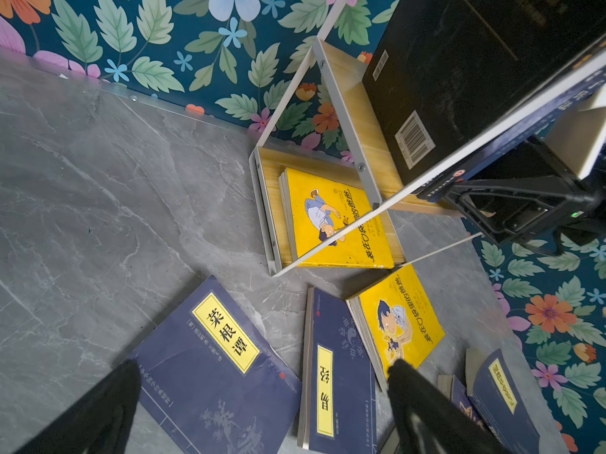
* **gripper line-up move for the navy book at pixel x=221, y=390:** 46 millimetres left, 182 millimetres down
* **the yellow label at pixel x=216, y=319 fingertip range:** 217 millimetres
* **the navy book at pixel x=221, y=390 depth estimate:** 277 millimetres
* **jaw tip to the yellow book at pixel x=322, y=204 distance:** 345 millimetres
